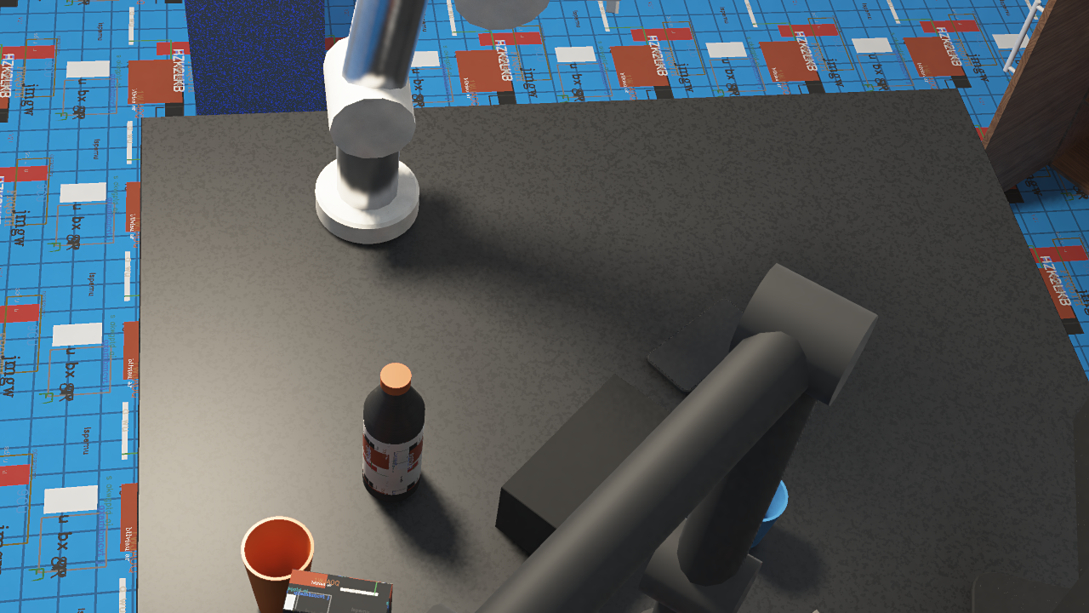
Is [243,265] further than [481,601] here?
Yes

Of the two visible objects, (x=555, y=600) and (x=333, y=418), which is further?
(x=333, y=418)

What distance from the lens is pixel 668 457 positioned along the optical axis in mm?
1053

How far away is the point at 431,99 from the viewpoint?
10.441 ft

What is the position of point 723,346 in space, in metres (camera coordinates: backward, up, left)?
(-1.767, -0.047, -0.209)

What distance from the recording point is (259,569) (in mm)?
1497

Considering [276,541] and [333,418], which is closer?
[276,541]

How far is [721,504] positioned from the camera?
125.4cm

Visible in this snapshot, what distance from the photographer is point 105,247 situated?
2.85m

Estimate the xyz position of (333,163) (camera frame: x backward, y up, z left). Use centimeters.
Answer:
(-184.6, 17.5, 25.8)

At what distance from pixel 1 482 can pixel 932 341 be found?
1566mm

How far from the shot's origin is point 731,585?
1326mm

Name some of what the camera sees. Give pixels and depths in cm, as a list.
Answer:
- bottle (393, 436): 150.4 cm

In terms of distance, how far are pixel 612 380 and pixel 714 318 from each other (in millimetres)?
216

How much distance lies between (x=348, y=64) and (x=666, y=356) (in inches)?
19.29

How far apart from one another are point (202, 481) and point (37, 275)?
135.2 cm

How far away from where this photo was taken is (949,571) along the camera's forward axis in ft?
5.32

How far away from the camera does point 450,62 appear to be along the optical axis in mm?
3256
